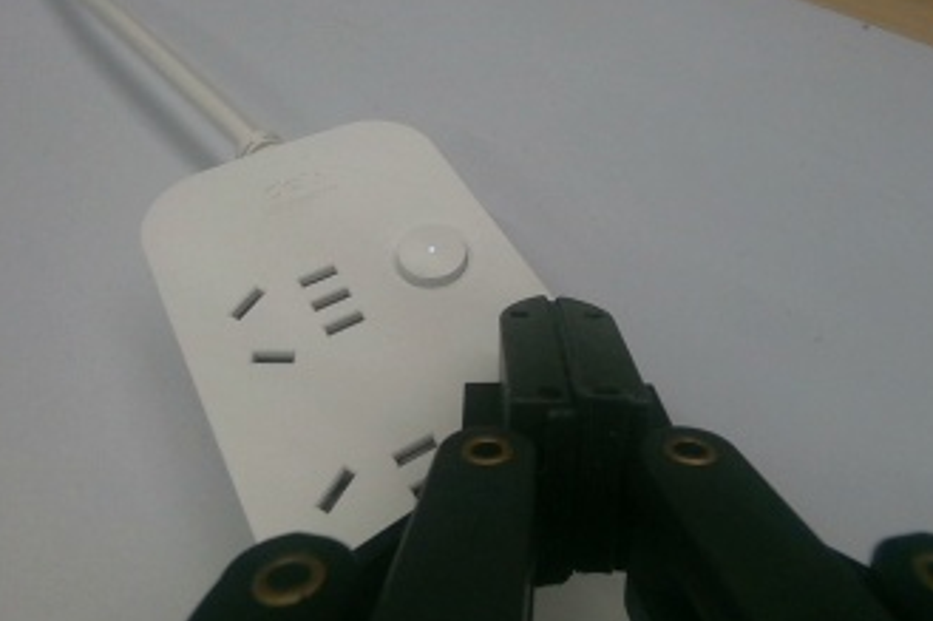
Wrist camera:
the round button near 432,253_width = 1.4 cm.
camera depth of the strip near 296,324 = 11.6 cm.
Euclidean distance the round button near 432,253 to the strip near 296,324 = 3.0 cm.
